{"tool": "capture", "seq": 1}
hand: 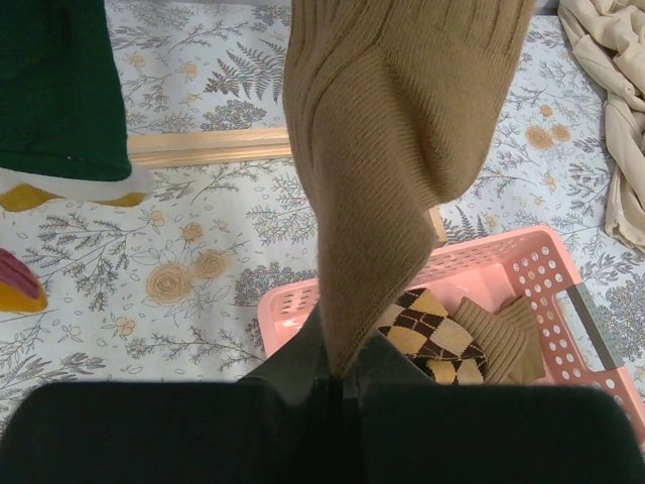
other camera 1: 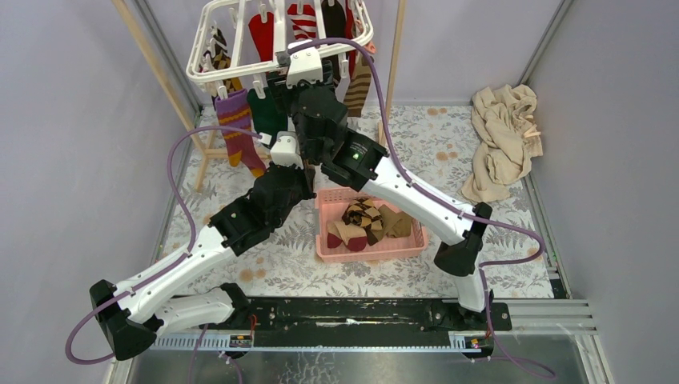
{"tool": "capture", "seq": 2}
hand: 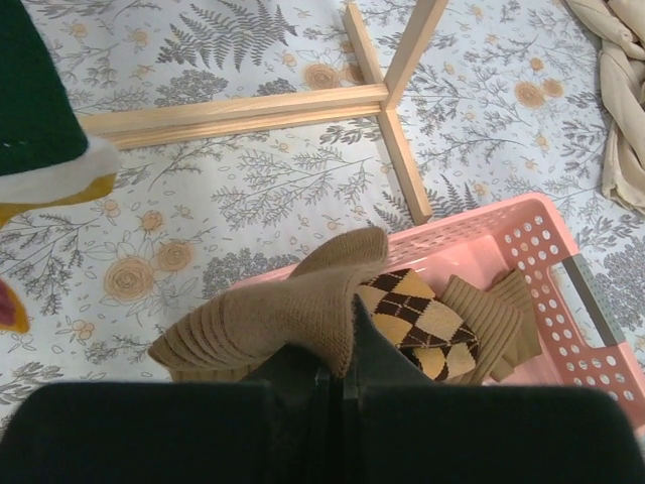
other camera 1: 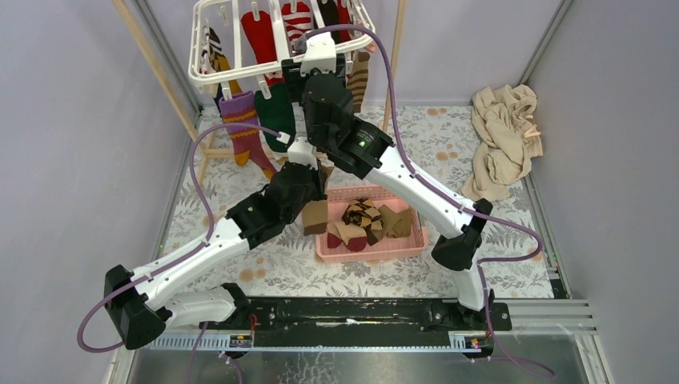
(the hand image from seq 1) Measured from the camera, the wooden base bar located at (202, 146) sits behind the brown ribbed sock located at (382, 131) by 13.5 in.
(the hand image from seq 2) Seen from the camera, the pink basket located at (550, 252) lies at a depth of 14.8 in.
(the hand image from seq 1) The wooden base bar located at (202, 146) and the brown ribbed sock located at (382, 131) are 14.7 in apart.
